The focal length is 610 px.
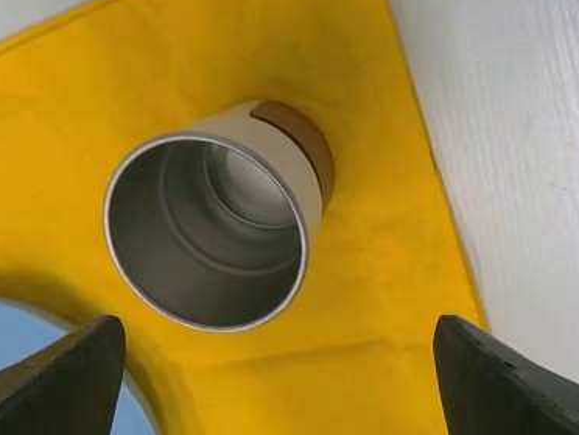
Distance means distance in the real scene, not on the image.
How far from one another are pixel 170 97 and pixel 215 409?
181 mm

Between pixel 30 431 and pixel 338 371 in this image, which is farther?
pixel 338 371

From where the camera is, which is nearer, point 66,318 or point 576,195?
point 576,195

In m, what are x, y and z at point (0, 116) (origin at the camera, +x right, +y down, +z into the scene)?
(-0.148, -0.052, 0.313)

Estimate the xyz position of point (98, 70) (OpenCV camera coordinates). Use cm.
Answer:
(-9.0, -6.9, 29.0)

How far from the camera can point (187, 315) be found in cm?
23.7

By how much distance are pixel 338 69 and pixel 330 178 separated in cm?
4.7

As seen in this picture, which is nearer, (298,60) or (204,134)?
(204,134)

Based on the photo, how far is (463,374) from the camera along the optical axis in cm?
12.5

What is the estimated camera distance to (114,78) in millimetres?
290

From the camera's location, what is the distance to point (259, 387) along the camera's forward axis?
340 mm

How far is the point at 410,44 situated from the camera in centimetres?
25.5

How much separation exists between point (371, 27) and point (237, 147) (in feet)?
0.300

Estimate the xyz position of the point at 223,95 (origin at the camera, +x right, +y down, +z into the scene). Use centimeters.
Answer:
(-3.0, -5.5, 28.0)

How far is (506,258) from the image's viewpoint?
10.99 inches

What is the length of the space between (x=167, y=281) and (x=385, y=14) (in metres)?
0.140

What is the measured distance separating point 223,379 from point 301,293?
7.7 centimetres

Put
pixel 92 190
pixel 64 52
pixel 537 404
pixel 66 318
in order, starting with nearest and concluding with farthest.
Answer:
1. pixel 537 404
2. pixel 64 52
3. pixel 92 190
4. pixel 66 318

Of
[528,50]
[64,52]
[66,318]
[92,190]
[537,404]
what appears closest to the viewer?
[537,404]

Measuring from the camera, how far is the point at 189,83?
11.09 inches

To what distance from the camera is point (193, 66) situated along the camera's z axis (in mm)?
278

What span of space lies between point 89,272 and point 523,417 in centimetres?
28.5

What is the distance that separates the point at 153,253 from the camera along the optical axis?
0.249 meters
